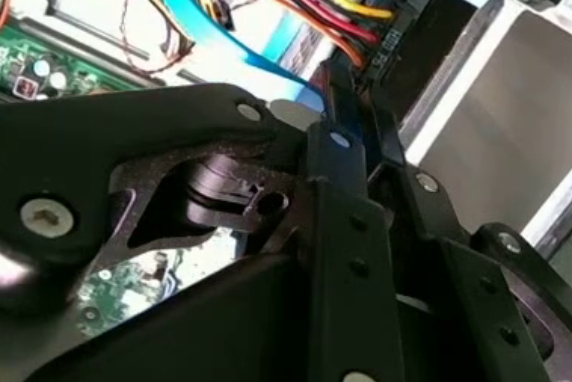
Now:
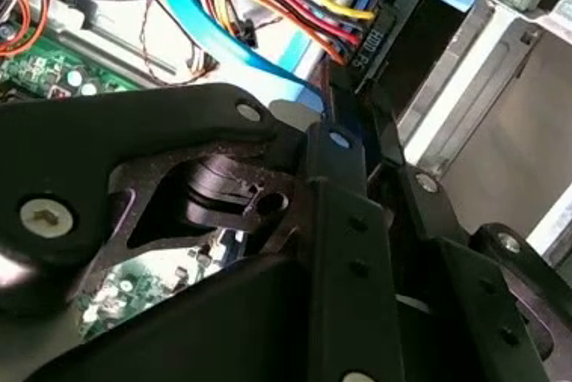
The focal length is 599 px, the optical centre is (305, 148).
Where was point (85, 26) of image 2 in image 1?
[48, 12]
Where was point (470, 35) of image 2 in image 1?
[477, 27]
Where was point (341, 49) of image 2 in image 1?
[360, 48]
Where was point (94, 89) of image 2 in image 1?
[63, 78]
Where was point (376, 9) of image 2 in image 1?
[393, 8]
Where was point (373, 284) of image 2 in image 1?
on the gripper
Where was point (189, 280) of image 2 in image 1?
[169, 263]
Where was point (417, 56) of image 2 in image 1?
[428, 49]
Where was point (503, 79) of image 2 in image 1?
hidden
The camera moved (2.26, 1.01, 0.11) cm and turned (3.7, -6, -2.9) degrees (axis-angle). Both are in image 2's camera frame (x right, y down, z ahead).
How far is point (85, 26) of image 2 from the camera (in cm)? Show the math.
Same point in image 1: (48, 12)
Lens distortion: small
With the camera's turn undone = (48, 12) rotated by (-3.7, 6, 2.9) degrees = (128, 46)
Shift in x = 128 − 85 = 43 px
Pixels from centre = 128 − 305 = -177 px
Depth = (focal length × move right − pixels from centre × move ahead) ÷ shift = (599 × 2.26 − (-177) × 0.11) ÷ 43 = (1353.74 − (-19.47)) ÷ 43 = 1373.21 ÷ 43 = 31.9 cm
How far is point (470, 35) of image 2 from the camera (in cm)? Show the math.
Same point in image 1: (477, 27)
Lens distortion: small
With the camera's turn undone = (477, 27) rotated by (-3.7, 6, 2.9) degrees = (550, 74)
Shift in x = 550 − 470 = 80 px
Pixels from centre = 550 − 305 = 245 px
Depth = (focal length × move right − pixels from centre × move ahead) ÷ shift = (599 × 2.26 − 245 × 0.11) ÷ 80 = (1353.74 − 26.95) ÷ 80 = 1326.79 ÷ 80 = 16.6 cm
